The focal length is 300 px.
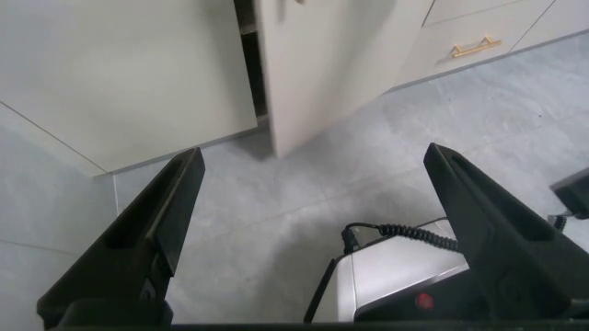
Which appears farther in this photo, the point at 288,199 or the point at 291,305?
the point at 288,199

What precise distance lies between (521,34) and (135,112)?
1.023 m

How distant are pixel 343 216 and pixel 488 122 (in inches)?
22.05

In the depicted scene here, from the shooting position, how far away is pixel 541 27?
0.845m

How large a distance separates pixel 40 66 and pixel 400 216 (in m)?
0.818

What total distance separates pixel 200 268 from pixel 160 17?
0.573 meters

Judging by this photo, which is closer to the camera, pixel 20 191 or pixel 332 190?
pixel 20 191

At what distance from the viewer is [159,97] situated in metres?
0.582

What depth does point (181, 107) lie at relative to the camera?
2.068 feet

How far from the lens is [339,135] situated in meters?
0.916

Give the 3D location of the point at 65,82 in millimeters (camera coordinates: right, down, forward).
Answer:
(-367, -141, 483)

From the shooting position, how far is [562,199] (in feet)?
2.734

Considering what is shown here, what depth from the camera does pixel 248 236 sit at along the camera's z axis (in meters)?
0.796

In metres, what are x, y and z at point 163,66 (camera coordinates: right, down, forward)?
(-0.225, -0.179, 0.522)

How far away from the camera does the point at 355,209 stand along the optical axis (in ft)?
2.720

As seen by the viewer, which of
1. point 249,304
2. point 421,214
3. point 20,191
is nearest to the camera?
point 20,191

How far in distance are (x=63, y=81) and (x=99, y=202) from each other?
34.3cm

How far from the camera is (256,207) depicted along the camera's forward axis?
0.830 m

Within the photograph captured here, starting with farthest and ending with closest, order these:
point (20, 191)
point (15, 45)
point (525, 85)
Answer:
point (525, 85)
point (20, 191)
point (15, 45)

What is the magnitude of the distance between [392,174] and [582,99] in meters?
0.699

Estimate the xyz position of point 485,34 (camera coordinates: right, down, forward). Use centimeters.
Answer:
(50.2, -35.2, 77.5)

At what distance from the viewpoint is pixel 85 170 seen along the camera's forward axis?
0.692m
